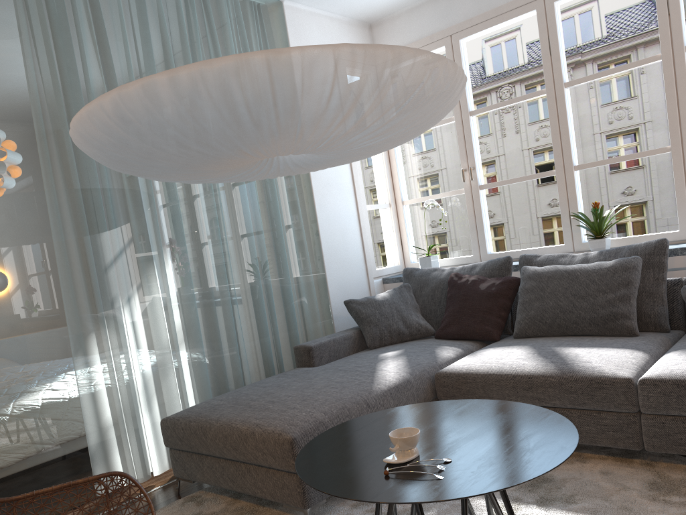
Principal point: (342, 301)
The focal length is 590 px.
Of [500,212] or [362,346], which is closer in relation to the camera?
[362,346]

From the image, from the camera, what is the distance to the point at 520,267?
3.60m

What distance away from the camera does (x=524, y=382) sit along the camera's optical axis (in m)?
2.68

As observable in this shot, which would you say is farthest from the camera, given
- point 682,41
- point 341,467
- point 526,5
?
point 526,5

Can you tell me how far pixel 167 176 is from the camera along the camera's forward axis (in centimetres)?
224

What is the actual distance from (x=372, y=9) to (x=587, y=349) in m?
2.99

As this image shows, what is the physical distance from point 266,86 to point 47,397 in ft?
6.22

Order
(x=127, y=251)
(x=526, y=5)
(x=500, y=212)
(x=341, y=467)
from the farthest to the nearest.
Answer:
(x=500, y=212) > (x=526, y=5) > (x=127, y=251) > (x=341, y=467)

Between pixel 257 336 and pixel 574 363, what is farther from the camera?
pixel 257 336

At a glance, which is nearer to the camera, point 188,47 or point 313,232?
point 188,47

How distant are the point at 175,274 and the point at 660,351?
2.47m

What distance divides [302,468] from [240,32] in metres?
2.97

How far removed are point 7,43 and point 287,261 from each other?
1903mm

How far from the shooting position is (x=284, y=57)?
1.58 m

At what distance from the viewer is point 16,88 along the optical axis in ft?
8.85

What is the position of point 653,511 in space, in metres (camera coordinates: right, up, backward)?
(1.09, -0.74, -2.09)

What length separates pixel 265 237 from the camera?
3762 mm

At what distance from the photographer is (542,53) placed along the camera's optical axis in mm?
3862

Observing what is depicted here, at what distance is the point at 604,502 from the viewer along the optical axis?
2205mm

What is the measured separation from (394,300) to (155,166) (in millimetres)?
2123

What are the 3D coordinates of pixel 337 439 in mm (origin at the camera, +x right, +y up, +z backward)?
(-19, -456, -1966)

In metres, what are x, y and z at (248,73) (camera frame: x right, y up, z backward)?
(-0.25, 0.61, -1.59)

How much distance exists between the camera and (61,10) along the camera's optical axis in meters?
2.87
